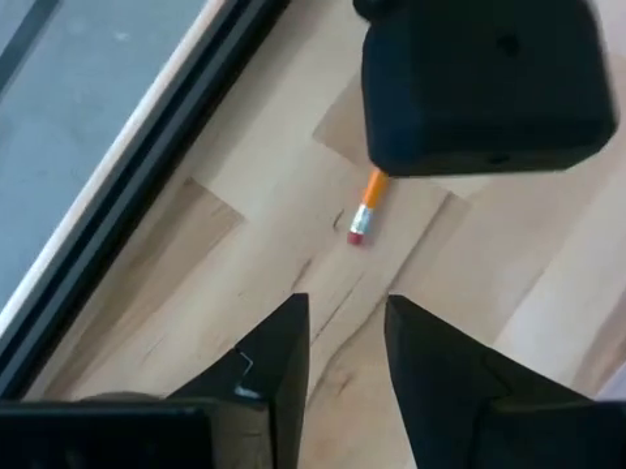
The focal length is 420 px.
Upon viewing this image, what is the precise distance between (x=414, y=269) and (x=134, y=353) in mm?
155

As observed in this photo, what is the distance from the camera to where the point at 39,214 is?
1.107m

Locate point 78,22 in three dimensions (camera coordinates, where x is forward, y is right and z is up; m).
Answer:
(1.120, -0.628, 0.568)

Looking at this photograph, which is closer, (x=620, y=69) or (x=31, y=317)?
(x=620, y=69)

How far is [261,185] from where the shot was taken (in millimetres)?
223

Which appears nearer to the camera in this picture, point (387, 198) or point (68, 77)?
point (387, 198)

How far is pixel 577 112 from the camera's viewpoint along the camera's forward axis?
0.305 feet

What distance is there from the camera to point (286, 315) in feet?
0.299

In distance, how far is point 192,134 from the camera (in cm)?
22.8

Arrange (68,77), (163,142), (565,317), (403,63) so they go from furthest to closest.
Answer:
(68,77), (163,142), (565,317), (403,63)

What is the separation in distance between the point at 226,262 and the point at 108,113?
1.018 meters

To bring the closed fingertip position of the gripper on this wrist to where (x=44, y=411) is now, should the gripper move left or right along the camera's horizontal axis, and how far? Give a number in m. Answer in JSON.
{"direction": "left", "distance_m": 0.031}

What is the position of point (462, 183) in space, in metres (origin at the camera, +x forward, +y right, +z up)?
(0.206, 0.072, 0.025)

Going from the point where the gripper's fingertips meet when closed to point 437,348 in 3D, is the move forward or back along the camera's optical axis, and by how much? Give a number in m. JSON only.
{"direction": "back", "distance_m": 0.035}

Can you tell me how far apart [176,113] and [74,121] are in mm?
1078

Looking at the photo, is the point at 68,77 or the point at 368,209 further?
the point at 68,77

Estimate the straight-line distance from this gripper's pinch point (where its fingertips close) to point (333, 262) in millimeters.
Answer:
104

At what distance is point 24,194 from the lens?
1.114 m

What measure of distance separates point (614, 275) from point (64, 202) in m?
1.207

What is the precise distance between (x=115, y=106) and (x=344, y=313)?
1071 mm

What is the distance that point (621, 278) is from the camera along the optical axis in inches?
7.49

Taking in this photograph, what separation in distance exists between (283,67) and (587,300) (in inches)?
7.41

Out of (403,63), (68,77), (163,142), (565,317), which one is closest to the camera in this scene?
(403,63)

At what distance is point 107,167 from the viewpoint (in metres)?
0.227

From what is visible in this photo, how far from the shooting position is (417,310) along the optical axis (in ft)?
0.310

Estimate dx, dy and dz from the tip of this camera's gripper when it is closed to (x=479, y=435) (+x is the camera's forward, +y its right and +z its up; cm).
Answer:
(-5.1, 1.4, -0.8)

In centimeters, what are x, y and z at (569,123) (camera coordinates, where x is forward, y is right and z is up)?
(9.4, 5.7, 2.5)
